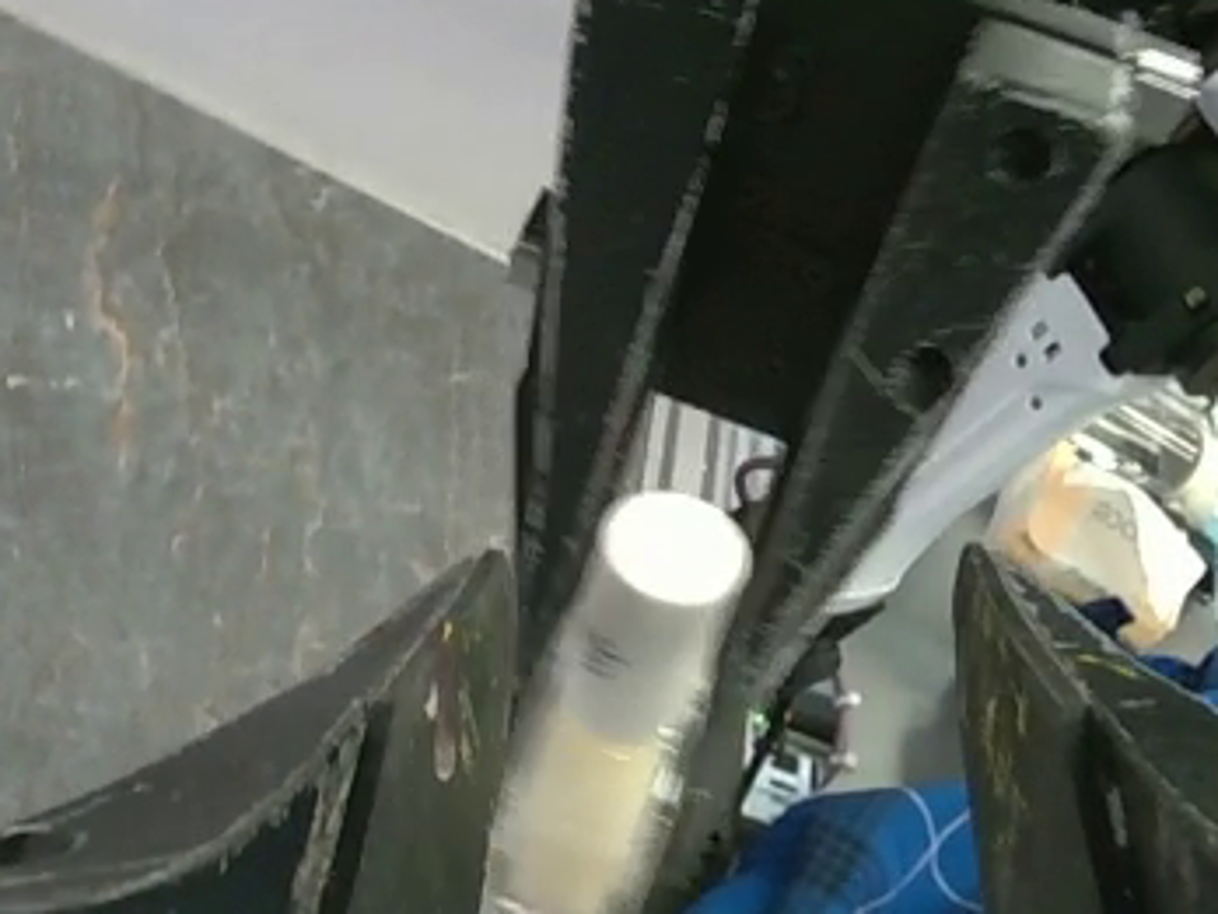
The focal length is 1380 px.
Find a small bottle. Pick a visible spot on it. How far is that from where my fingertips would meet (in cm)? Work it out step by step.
Where the fingertips would meet: pixel (733, 572), depth ≈ 14.9 cm
Small bottle: pixel (624, 684), depth ≈ 15.5 cm
Ahead = object depth - fingertip depth = 15.5 - 14.9 = 0.6 cm
Right of the fingertips ≈ -1.2 cm
Down from the fingertips ≈ 1.3 cm
Straight-line distance = √(ahead² + right² + down²) = √(0.6² + (-1.2)² + 1.3²) = 1.9 cm
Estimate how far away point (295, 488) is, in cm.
69.7
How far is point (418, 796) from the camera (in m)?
0.103
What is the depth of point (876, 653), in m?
0.859
